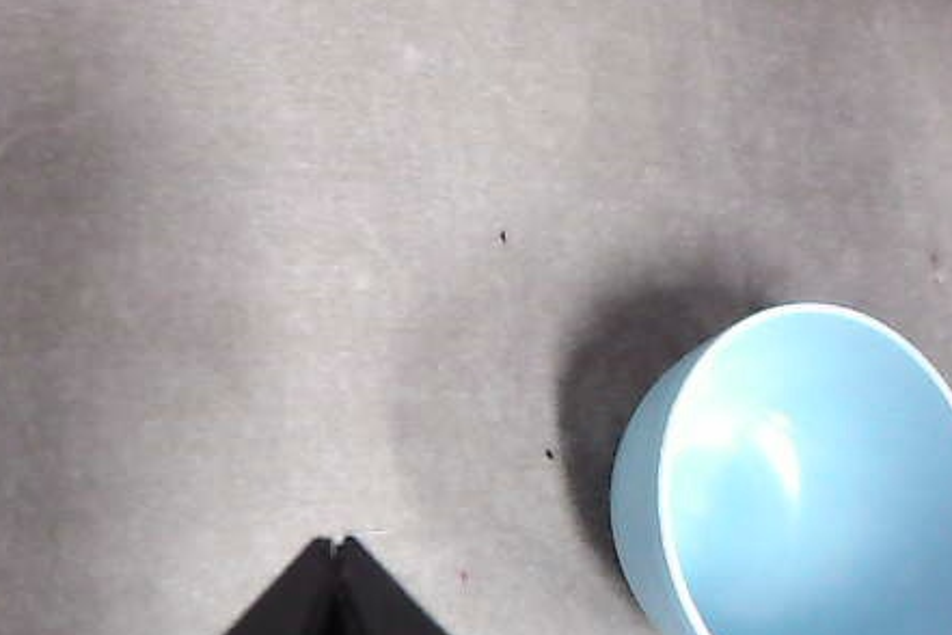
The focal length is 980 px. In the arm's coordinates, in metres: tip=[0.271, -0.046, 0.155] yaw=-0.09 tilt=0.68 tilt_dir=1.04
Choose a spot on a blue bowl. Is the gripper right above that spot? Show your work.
Blue bowl: pixel (804, 504)
Going straight down, the gripper lands at: (166, 594)
Error right in the image ≈ 0.211 m
Error up in the image ≈ 0.029 m
Image right, in the arm's axes = (cos(yaw), sin(yaw)) = (cos(-0.09), sin(-0.09)) = (0.996, -0.090)
Image up, in the arm's axes = (-sin(yaw), cos(yaw)) = (0.090, 0.996)
Move = error right · image right + error up · image up = 0.211 · (0.996, -0.090) + 0.029 · (0.090, 0.996) = (0.213, 0.010) m
Goal = tip + move = (0.271, -0.046) + (0.213, 0.010) = (0.484, -0.036) m
Distance to move = √(0.213² + 0.010²) = 0.213 m
Lined up (within 0.02 m)? 0.213 ≥ 0.02, so no
